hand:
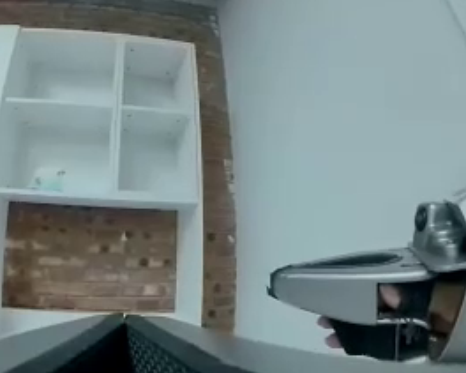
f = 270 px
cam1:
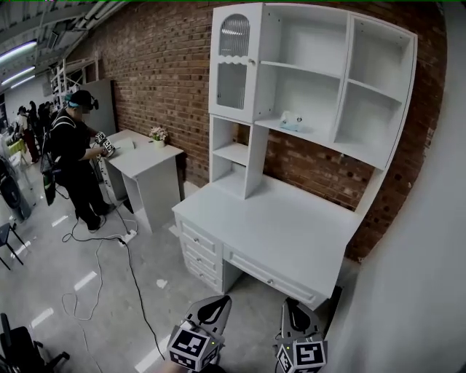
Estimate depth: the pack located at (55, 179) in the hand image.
693 millimeters.
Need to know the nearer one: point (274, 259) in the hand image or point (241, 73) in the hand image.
Point (274, 259) in the hand image.
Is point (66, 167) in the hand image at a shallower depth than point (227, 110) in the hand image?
Yes.
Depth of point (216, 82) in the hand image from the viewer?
1404 millimeters.
